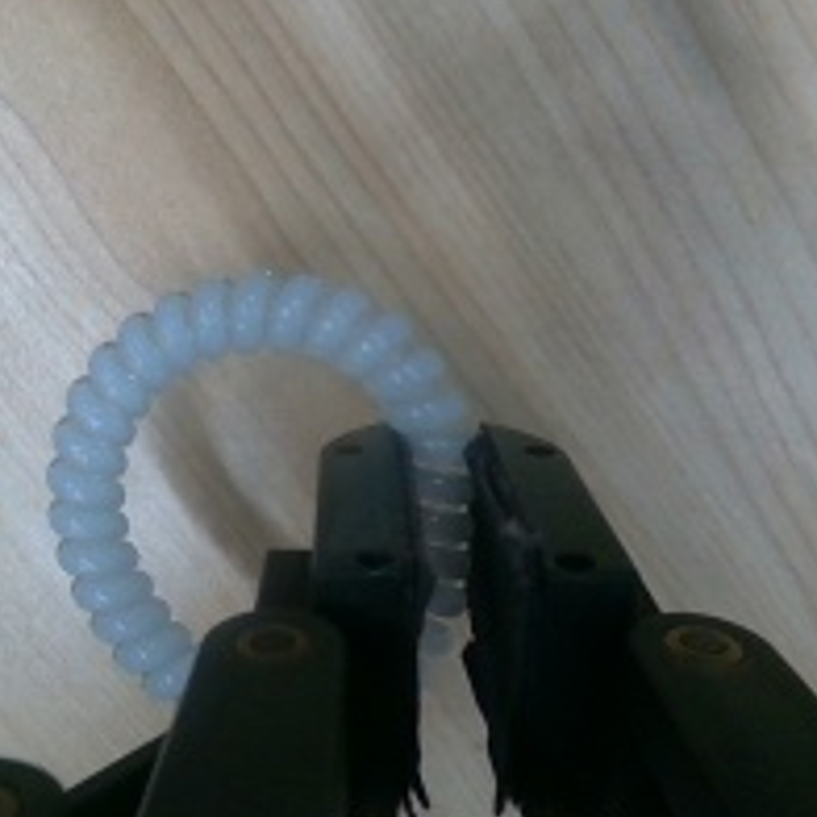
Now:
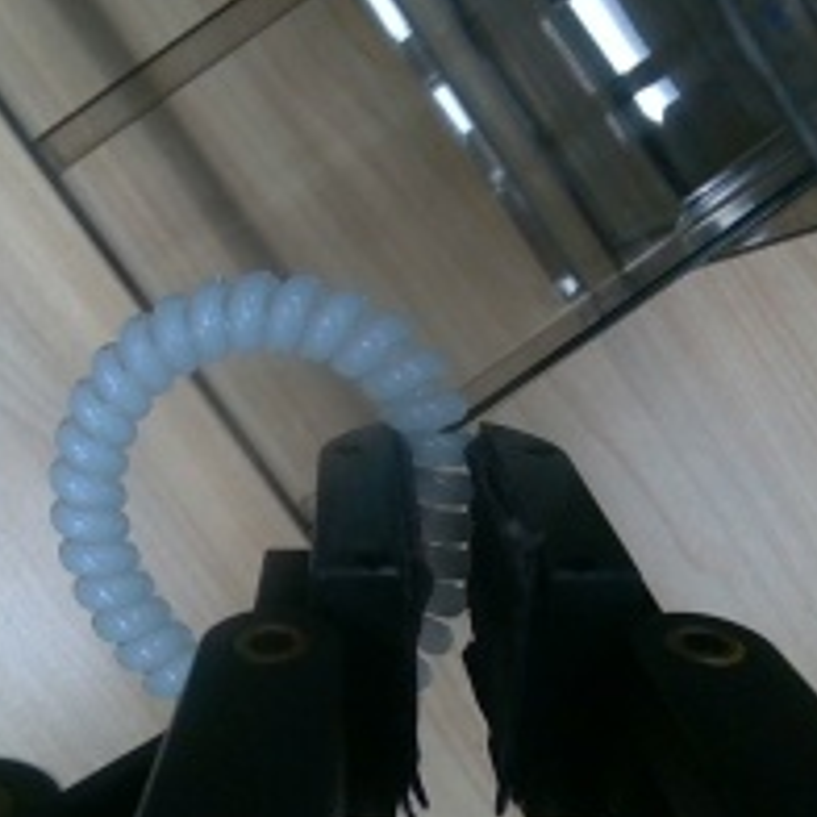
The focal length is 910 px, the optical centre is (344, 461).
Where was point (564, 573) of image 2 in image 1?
on the gripper
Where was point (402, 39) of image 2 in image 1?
out of view
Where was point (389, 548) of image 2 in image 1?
on the gripper
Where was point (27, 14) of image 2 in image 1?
out of view
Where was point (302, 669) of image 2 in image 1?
on the gripper
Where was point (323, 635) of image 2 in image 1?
on the gripper
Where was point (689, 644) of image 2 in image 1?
on the gripper
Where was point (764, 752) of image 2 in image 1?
on the gripper
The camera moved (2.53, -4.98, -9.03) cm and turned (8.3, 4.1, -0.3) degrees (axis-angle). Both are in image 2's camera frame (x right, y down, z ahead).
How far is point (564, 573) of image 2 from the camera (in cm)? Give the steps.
Match in image 1: it moves with the camera, so can't triangulate
Depth by eye ≈ 7.5 cm
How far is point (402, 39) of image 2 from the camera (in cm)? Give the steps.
Match in image 1: out of view, so can't triangulate
Depth by eye ≈ 22.6 cm
